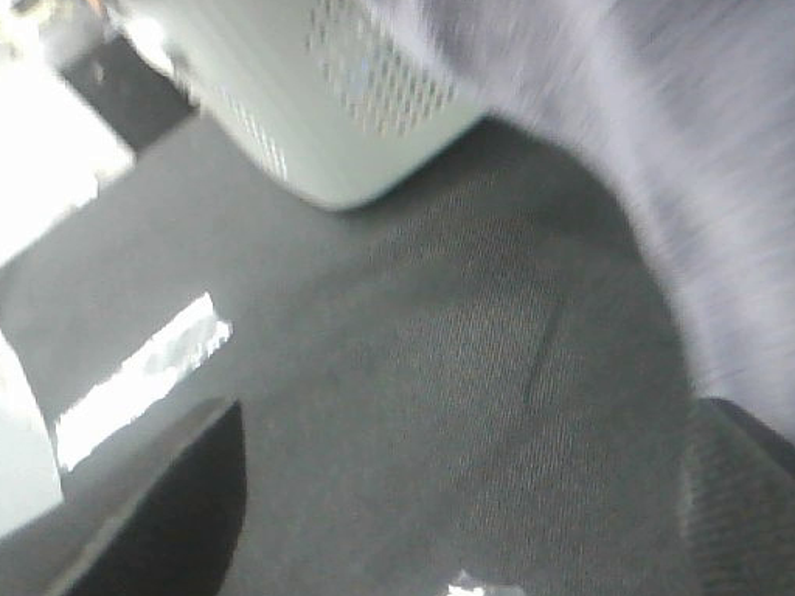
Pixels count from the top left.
The gripper's remaining advance to be level with the white container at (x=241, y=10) is 14.6 inches.
Pointing the fingers straight at the white container calls for a shift of 4.7 inches to the left and 1.7 inches up.
